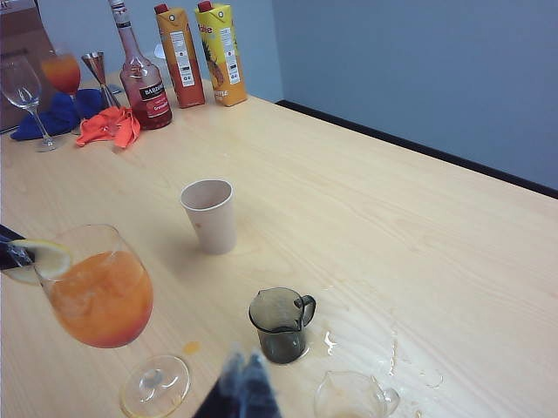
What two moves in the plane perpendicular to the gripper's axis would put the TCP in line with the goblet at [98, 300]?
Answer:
Left by 13.8 cm and down by 14.2 cm.
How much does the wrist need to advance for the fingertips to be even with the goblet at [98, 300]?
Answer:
16.1 cm.
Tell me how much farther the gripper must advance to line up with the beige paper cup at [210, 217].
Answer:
37.9 cm.
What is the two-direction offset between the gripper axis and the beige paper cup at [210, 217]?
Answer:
Left by 9.7 cm and down by 20.5 cm.
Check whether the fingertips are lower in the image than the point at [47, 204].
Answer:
Yes.
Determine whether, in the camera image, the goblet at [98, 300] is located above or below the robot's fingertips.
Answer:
Above.
